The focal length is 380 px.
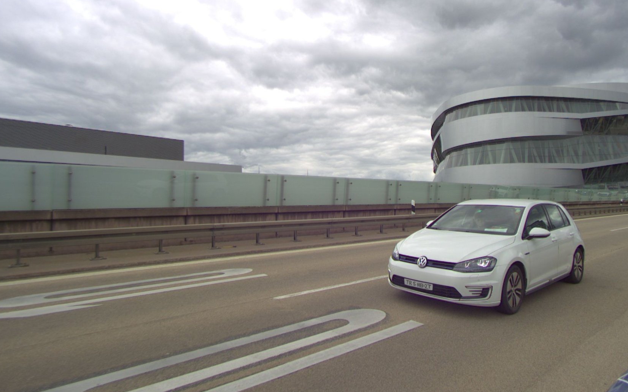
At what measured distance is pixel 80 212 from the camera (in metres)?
8.96

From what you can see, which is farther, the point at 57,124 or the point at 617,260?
the point at 57,124

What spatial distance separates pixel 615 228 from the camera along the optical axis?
53.8 feet

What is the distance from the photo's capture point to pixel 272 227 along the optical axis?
10745 millimetres

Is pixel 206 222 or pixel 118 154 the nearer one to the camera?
pixel 206 222

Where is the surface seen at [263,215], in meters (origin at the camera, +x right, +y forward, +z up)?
(-1.59, 12.09, -0.61)

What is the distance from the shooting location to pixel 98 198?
9.29 metres

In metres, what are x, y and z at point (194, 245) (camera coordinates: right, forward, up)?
(-3.20, 10.31, -1.28)

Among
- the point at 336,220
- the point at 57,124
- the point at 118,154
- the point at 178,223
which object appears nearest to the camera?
the point at 178,223

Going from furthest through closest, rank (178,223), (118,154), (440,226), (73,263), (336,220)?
(118,154), (336,220), (178,223), (73,263), (440,226)

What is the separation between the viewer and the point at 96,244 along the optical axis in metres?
9.21

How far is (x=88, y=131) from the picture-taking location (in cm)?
6383

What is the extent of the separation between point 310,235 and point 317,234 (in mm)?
299

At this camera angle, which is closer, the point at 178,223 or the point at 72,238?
the point at 72,238

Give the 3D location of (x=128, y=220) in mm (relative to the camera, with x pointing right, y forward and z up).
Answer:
(-4664, 9681, -599)

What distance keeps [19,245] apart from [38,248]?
4.50 ft

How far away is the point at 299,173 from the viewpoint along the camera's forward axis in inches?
508

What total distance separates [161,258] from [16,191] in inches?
132

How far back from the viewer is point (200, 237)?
10.8m

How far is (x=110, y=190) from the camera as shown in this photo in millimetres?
9441

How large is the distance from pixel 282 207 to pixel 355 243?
270cm

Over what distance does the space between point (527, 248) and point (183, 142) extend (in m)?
76.7

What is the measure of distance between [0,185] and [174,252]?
12.2 ft
